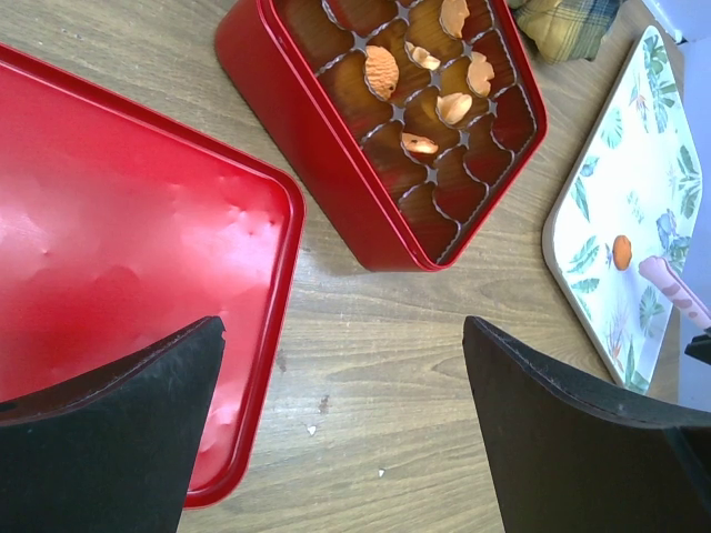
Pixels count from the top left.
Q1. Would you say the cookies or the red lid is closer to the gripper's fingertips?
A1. red lid

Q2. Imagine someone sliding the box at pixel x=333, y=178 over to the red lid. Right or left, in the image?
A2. left

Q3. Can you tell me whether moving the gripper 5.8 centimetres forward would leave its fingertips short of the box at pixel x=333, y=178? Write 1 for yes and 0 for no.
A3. 1

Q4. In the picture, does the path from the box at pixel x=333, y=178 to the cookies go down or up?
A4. up

